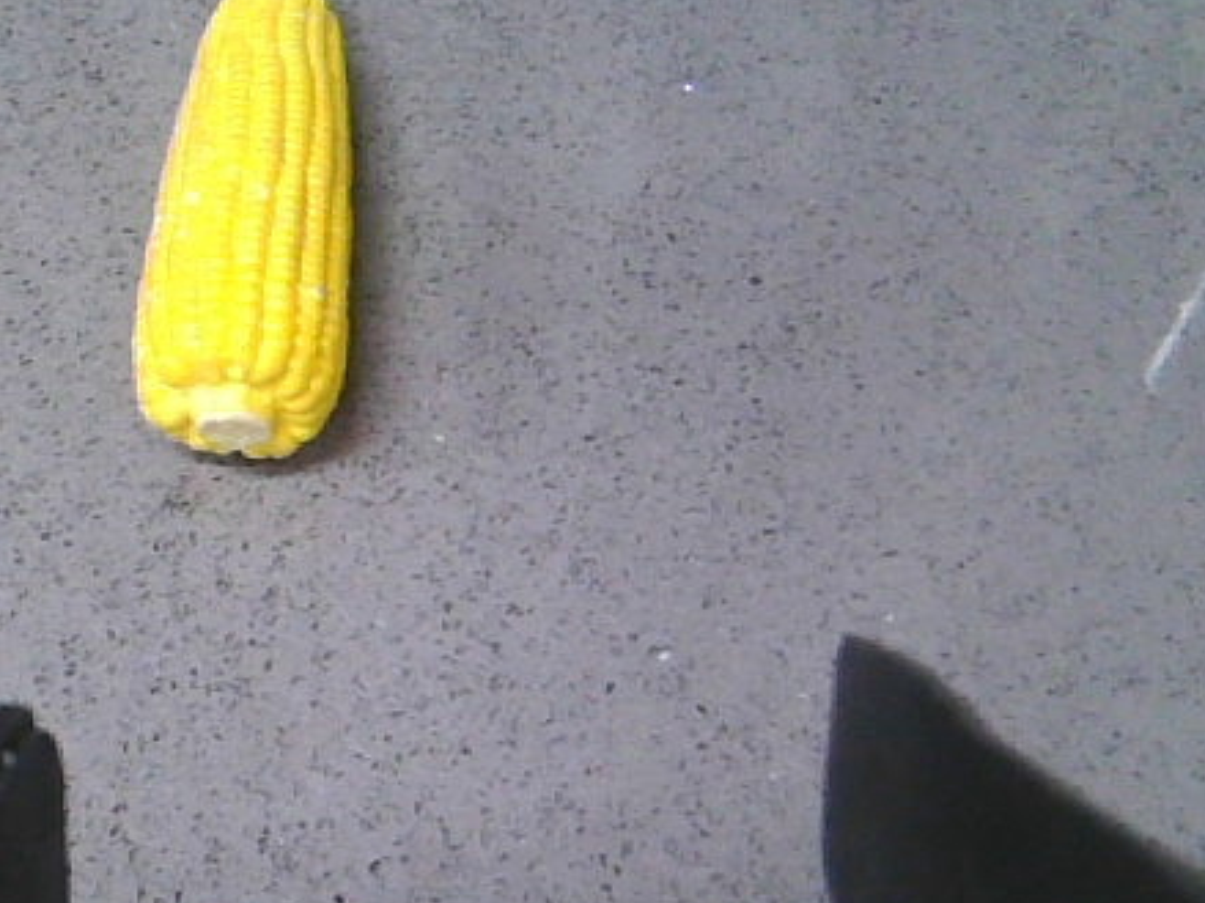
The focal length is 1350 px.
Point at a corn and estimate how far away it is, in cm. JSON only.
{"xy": [237, 347], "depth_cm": 30.8}
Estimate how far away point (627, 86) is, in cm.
42.3
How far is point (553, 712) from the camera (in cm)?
29.9
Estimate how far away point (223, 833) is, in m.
0.283
